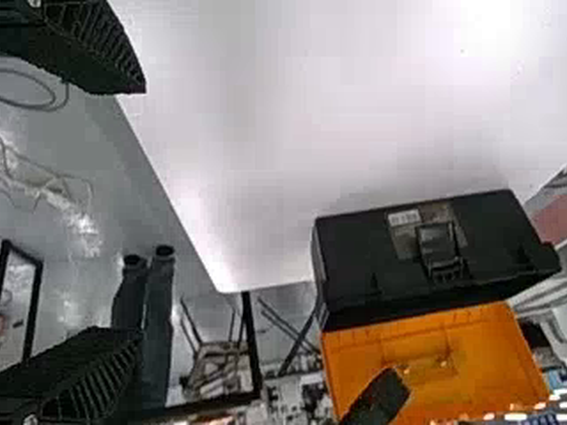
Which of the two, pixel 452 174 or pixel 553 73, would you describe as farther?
pixel 452 174

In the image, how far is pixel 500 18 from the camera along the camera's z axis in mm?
321

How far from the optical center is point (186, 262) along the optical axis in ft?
8.169

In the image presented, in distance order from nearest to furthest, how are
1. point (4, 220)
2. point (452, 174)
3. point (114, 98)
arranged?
1. point (452, 174)
2. point (114, 98)
3. point (4, 220)

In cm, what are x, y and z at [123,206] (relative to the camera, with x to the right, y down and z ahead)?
(-75.5, -2.9, 182.1)

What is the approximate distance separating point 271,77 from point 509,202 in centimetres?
46.0

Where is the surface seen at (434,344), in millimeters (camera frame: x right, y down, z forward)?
(277, 242, 696)

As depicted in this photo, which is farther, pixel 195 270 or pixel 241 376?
pixel 241 376

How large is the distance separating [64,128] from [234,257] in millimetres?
1026

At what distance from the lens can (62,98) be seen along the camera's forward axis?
1.231 meters

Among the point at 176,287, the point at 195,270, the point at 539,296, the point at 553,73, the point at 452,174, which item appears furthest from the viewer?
the point at 539,296

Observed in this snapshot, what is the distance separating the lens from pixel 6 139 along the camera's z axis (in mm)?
1354

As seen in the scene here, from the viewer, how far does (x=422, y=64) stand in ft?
1.164

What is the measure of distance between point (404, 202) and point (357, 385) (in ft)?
1.072

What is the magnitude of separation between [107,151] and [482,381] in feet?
4.658

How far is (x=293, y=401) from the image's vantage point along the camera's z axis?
5176 mm

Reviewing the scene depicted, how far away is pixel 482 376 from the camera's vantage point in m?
0.667

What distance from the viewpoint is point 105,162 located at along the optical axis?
5.041 ft

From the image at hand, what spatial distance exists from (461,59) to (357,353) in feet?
1.702

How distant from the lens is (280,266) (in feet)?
2.493

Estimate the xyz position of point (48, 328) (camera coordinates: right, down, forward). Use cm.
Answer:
(-192.2, 95.3, 316.5)

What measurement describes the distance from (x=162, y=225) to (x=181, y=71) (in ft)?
5.981

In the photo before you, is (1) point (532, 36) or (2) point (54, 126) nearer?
(1) point (532, 36)
